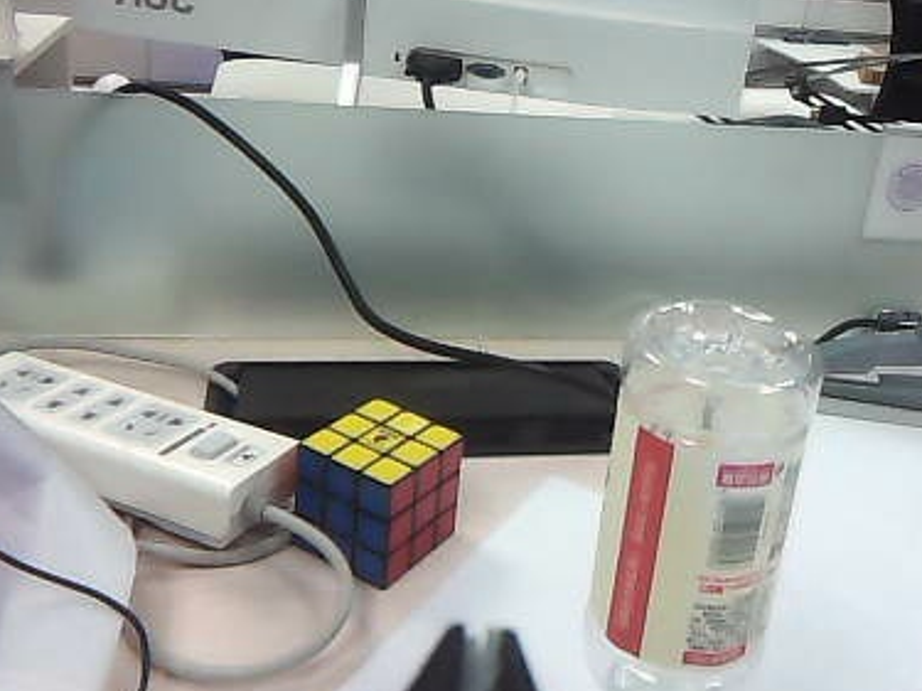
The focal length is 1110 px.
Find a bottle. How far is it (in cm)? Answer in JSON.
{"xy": [719, 399], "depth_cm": 34.5}
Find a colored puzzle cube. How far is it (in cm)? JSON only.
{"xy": [379, 468], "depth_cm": 52.1}
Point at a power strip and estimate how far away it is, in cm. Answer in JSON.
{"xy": [188, 468], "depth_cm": 52.7}
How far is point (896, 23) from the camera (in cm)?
226.4
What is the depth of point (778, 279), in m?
0.82
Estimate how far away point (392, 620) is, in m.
0.51
